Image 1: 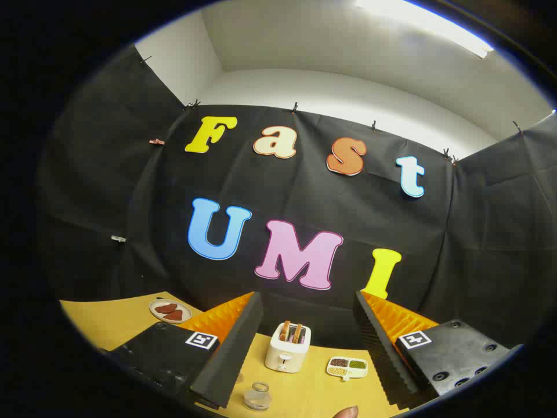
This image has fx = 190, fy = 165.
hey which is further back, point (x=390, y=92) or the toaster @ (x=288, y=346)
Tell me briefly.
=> Point (x=390, y=92).
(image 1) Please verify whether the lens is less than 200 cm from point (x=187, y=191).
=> Yes
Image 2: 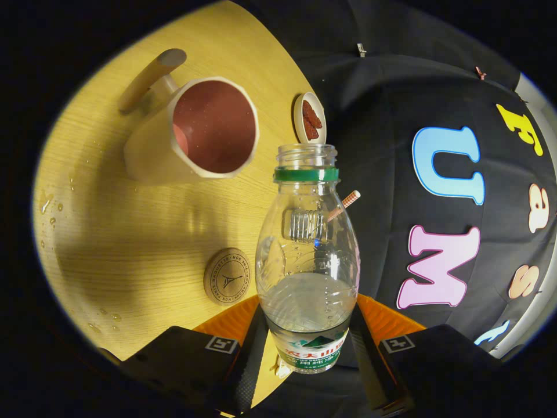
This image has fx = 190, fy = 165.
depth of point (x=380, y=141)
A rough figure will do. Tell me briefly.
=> Approximately 58 cm.
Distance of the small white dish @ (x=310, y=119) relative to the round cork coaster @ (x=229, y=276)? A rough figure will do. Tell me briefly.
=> Somewhere around 49 cm.
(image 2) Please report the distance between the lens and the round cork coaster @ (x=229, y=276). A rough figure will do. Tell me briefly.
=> Close to 24 cm.
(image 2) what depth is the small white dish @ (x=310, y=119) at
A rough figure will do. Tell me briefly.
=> Roughly 48 cm.
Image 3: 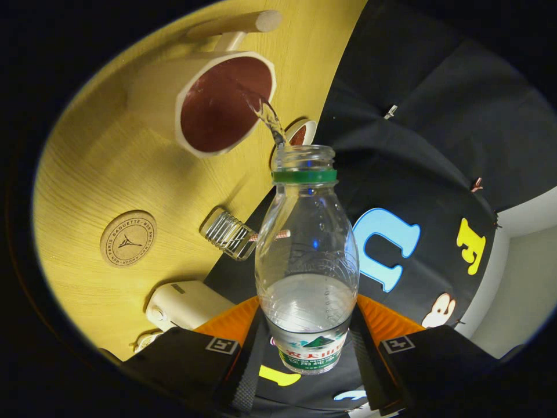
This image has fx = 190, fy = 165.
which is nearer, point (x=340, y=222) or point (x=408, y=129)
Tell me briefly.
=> That would be point (x=340, y=222).
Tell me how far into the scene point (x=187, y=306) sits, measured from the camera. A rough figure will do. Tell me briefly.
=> It's 27 cm away.
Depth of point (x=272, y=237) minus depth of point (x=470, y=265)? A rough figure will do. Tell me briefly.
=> -49 cm.
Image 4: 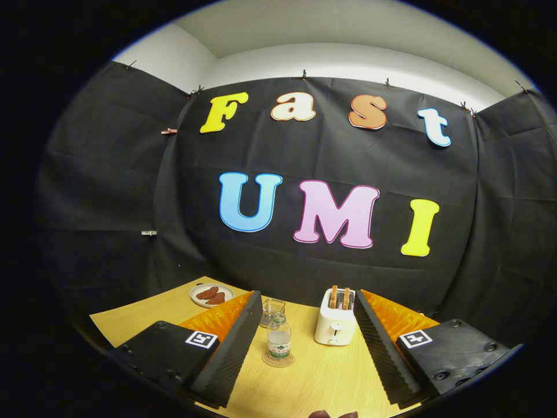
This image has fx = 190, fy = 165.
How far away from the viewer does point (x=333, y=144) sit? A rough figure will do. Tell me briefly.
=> Point (x=333, y=144) sits about 79 cm away.
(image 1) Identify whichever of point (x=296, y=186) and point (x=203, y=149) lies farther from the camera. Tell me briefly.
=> Probably point (x=203, y=149).
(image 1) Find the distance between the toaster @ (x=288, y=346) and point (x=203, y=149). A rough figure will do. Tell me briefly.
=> Around 117 cm.
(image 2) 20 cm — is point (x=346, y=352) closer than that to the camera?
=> No
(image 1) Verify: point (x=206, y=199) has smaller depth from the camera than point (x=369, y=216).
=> No
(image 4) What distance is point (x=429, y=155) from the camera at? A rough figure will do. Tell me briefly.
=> It's 65 cm away.
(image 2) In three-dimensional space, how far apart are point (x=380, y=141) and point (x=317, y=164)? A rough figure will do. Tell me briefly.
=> 65 cm
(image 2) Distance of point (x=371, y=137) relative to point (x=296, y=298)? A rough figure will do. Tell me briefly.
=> I'd say 70 cm.
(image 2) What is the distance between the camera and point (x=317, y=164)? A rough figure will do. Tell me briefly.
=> I'd say 9 cm.
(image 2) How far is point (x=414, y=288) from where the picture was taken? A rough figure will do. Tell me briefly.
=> About 47 cm.
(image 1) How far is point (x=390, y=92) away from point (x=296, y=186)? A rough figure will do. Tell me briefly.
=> roughly 136 cm
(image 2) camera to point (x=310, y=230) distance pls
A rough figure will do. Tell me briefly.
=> 9 cm from the camera.
